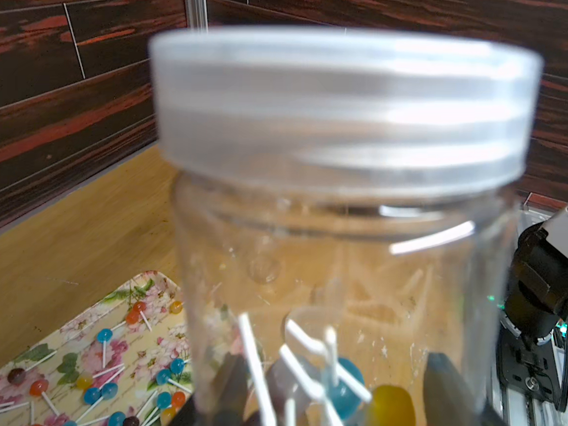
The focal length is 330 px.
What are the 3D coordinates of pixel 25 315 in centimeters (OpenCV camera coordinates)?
(-30.3, 11.1, 45.4)

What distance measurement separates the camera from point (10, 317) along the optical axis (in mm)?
452

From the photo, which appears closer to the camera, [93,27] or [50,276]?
[50,276]

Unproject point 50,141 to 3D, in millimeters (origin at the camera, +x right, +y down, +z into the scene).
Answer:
(-368, -110, 581)

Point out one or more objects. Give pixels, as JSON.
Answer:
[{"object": "lid", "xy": [342, 106]}, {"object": "jar", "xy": [336, 274]}]

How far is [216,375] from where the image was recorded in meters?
0.065

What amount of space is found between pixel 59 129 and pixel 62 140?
0.019m

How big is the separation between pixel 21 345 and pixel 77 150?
318 millimetres

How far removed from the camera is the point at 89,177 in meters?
0.665

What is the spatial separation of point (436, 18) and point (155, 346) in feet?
2.104

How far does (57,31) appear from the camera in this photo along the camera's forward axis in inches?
20.87

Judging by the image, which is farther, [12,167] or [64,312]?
[12,167]

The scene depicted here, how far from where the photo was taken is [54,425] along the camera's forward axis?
1.198 ft

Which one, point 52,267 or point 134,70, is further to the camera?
point 134,70

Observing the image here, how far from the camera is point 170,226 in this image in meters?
0.569

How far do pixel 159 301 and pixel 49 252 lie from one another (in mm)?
188

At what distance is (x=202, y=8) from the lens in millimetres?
721

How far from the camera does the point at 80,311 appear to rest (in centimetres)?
45.7
